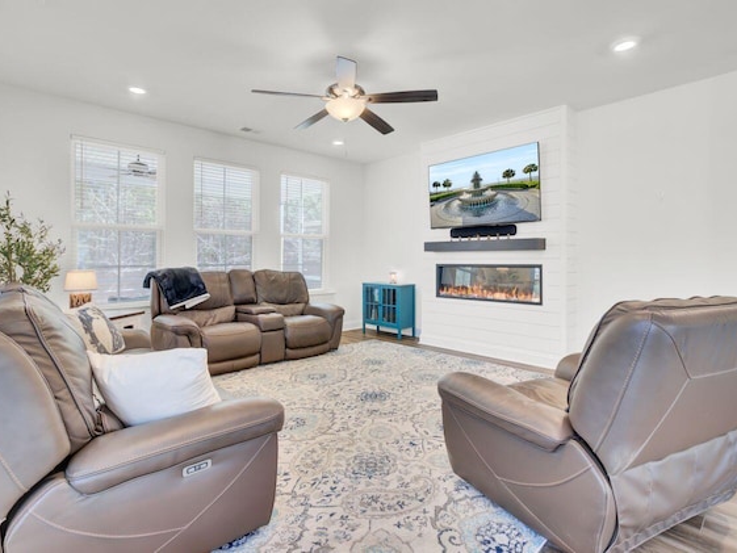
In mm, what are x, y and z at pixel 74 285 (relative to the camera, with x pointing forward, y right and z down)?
(3692, -2782, 88)

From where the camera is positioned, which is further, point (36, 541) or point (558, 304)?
point (558, 304)

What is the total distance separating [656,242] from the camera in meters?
3.98

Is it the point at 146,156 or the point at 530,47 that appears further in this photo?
the point at 146,156

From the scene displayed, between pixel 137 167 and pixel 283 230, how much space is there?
2057 mm

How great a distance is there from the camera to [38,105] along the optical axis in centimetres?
385

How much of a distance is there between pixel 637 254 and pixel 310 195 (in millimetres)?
4369

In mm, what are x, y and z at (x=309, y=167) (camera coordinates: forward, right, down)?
(6145, -924, -1689)

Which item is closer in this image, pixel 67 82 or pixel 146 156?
pixel 67 82

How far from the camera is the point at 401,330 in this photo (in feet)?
19.4

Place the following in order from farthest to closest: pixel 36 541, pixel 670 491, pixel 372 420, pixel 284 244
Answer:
pixel 284 244
pixel 372 420
pixel 670 491
pixel 36 541

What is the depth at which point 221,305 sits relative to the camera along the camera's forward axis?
4.66 metres

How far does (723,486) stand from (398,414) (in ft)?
5.94

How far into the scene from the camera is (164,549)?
4.44ft

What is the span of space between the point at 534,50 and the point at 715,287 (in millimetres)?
2675

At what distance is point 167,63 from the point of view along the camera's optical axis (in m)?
3.31

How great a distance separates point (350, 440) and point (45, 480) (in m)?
1.70

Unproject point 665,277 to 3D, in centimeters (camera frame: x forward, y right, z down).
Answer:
(394, 288, 1)

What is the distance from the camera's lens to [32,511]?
1.11 meters

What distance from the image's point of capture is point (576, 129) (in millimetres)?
4468

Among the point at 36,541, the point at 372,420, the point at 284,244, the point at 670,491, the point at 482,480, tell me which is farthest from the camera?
the point at 284,244

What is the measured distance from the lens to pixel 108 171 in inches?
170

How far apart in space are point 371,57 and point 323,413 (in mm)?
2838
